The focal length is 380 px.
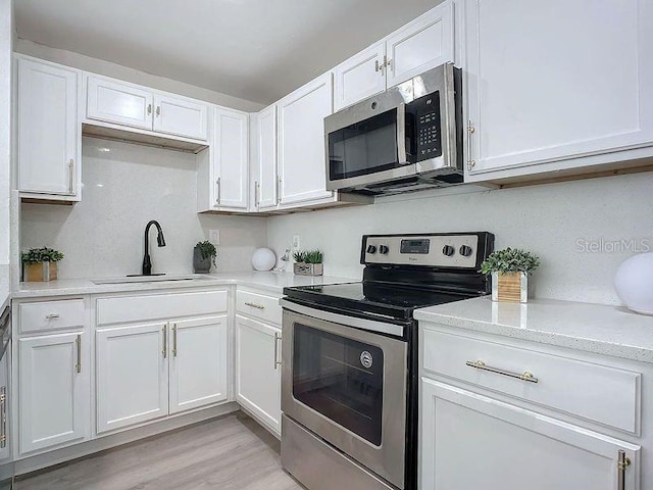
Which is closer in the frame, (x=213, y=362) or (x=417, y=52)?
(x=417, y=52)

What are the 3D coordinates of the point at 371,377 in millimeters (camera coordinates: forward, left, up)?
(1387, -168, -488)

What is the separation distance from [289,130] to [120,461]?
211 cm

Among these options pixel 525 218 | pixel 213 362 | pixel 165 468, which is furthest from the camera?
pixel 213 362

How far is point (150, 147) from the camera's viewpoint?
2723 mm

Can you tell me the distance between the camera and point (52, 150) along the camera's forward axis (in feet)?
6.84

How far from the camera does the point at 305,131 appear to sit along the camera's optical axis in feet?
7.54

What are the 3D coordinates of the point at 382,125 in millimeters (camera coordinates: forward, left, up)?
(1739, -258, 556)

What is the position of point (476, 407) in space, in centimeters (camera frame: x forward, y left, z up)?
(111, -44, -48)

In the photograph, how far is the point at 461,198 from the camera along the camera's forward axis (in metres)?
1.84

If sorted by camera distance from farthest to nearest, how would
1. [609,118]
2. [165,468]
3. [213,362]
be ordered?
[213,362] > [165,468] > [609,118]

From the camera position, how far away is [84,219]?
8.07 feet

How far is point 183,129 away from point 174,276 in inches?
40.6

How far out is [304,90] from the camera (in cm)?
229

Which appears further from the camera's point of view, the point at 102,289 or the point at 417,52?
the point at 102,289

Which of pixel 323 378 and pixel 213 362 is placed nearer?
pixel 323 378

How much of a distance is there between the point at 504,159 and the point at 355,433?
46.1 inches

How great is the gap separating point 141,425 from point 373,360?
1545mm

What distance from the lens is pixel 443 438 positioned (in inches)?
46.9

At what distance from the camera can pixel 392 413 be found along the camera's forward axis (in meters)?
1.30

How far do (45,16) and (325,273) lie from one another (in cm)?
218

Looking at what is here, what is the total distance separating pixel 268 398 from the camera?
81.6 inches

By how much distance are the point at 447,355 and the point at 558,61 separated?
102 cm
